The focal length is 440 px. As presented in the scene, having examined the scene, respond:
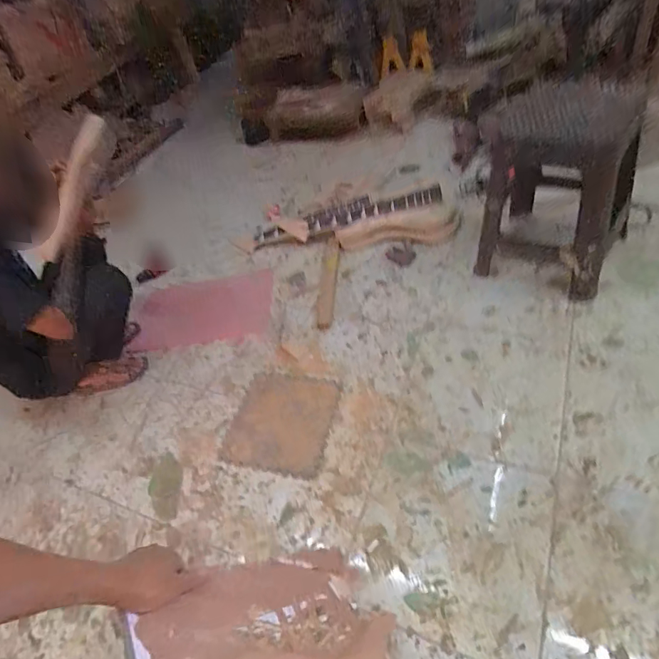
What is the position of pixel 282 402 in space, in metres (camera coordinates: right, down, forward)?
(-0.139, 0.217, 1.298)

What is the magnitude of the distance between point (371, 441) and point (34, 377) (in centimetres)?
112.6

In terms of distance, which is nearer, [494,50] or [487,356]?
[487,356]

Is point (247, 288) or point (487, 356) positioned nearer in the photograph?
point (487, 356)

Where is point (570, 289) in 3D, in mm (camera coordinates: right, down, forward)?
(690, -113, 1278)

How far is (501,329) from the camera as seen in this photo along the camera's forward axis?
1267 millimetres

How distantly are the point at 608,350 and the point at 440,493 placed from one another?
1.894ft

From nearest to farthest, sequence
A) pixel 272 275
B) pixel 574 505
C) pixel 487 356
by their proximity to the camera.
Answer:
pixel 574 505, pixel 487 356, pixel 272 275

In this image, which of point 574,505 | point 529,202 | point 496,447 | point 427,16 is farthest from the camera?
point 427,16

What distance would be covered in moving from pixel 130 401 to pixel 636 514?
4.539 feet

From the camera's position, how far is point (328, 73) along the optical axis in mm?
2009

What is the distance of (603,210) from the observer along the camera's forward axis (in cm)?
114.2

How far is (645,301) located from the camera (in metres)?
1.222

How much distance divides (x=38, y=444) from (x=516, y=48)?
2373 millimetres

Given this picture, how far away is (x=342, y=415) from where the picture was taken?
122.9cm

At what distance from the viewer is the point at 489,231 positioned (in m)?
1.433

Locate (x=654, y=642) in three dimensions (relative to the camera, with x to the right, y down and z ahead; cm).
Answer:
(57.2, 55.2, 77.9)

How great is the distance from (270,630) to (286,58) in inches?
79.72

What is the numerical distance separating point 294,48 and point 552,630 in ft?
6.620

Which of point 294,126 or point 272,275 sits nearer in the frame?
point 272,275

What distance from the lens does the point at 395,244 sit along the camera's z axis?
1591mm

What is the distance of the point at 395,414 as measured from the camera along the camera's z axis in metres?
1.199

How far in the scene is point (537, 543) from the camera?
0.914m
